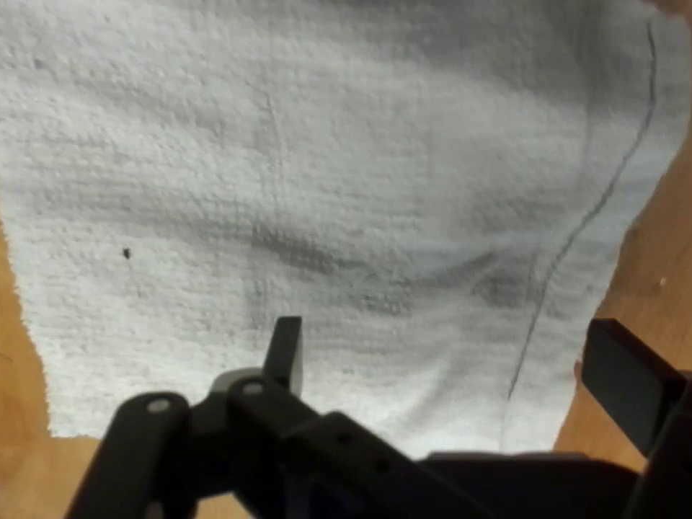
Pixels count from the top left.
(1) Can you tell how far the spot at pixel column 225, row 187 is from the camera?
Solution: I'd estimate 7.1 inches.
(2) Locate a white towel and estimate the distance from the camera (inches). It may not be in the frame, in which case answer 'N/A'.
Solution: column 314, row 166, 6.9 inches
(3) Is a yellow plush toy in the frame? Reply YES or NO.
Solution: NO
